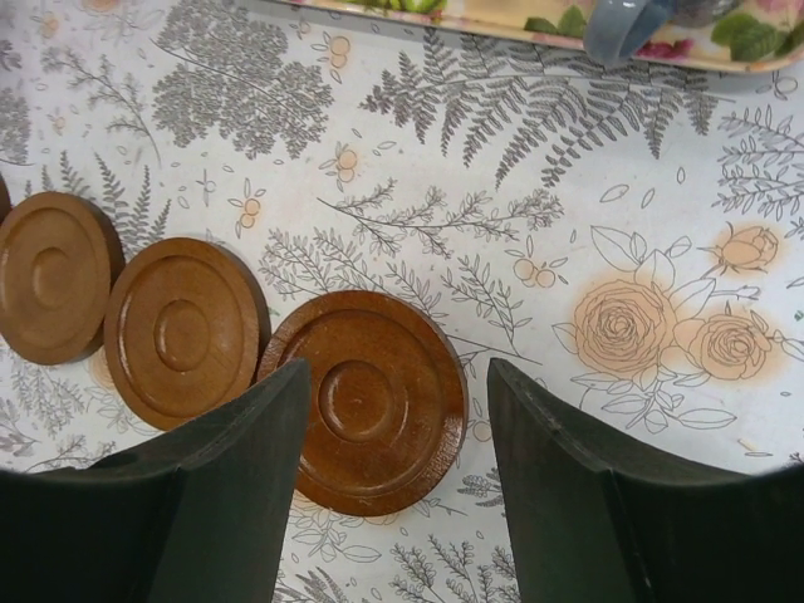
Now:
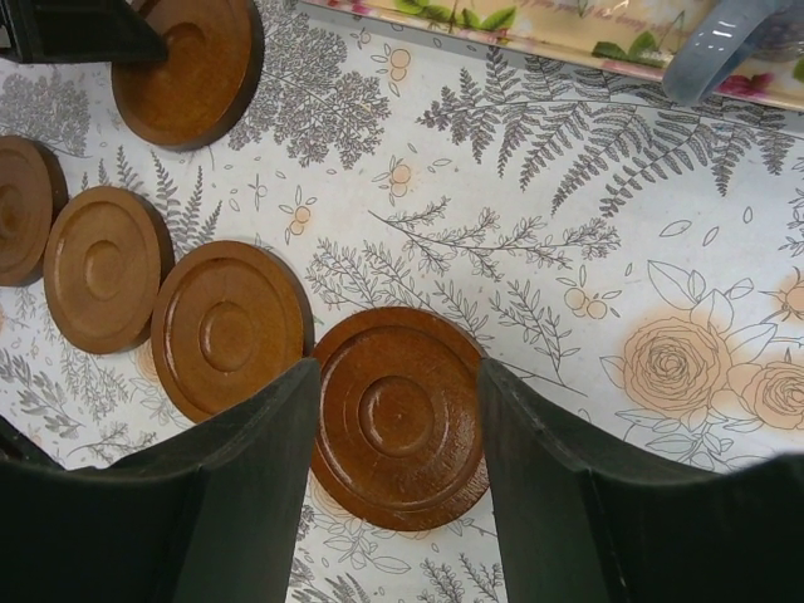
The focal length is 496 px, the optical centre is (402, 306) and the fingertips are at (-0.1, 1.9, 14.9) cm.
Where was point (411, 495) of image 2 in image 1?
[375, 479]
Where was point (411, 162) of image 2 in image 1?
[356, 147]
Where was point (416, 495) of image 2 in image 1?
[380, 479]
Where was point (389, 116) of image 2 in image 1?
[332, 103]
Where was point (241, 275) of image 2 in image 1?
[194, 272]
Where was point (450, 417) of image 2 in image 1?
[410, 397]
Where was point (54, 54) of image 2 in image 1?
out of view
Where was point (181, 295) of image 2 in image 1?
[133, 297]
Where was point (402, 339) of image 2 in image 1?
[358, 323]
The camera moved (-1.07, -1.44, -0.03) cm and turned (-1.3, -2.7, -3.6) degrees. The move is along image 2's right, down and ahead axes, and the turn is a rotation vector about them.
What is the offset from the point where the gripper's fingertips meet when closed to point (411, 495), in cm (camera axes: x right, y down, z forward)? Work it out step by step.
Same point in image 1: (375, 479)
Lens distortion: small
Corrected for the turn = (375, 479) rotated by (1.3, 2.7, 3.6) degrees = (388, 465)
Shift in y = 465 - 495 = -30 px
Pixels from centre = 465 - 306 = 159 px
Depth = (focal length × move down - pixels from centre × move ahead) / shift = (496 × (-1.44) - 159 × (-0.03)) / (-30) = (-714.24 - (-4.77)) / (-30) = -709.47 / (-30) = 23.6 cm
Right of the camera = (x - centre x) × depth / focal length = (411 - 402) × 23.6 / 496 = 0.4 cm
Down from the camera = (y - centre y) × depth / focal length = (495 - 306) × 23.6 / 496 = 9.0 cm
From the fingertips = (right, down, depth) - fingertips = (0.4, 9.0, 23.6) - (-0.1, 1.9, 14.9) = (0.5, 7.1, 8.7) cm
Is that point where the fingertips would close? no
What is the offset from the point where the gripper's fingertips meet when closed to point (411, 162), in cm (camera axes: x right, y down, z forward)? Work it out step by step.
Same point in image 1: (356, 147)
Lens distortion: small
Corrected for the turn = (356, 147) rotated by (1.3, 2.7, 3.6) degrees = (390, 133)
Shift in y = 133 - 162 = -29 px
Pixels from centre = 133 - 306 = -173 px
Depth = (focal length × move down - pixels from centre × move ahead) / shift = (496 × (-1.44) - (-173) × (-0.03)) / (-29) = (-714.24 - 5.19) / (-29) = -719.43 / (-29) = 24.8 cm
Right of the camera = (x - centre x) × depth / focal length = (411 - 402) × 24.8 / 496 = 0.5 cm
Down from the camera = (y - centre y) × depth / focal length = (162 - 306) × 24.8 / 496 = -7.2 cm
From the fingertips = (right, down, depth) - fingertips = (0.5, -7.2, 24.8) - (-0.1, 1.9, 14.9) = (0.6, -9.1, 9.9) cm
Is that point where the fingertips would close? no
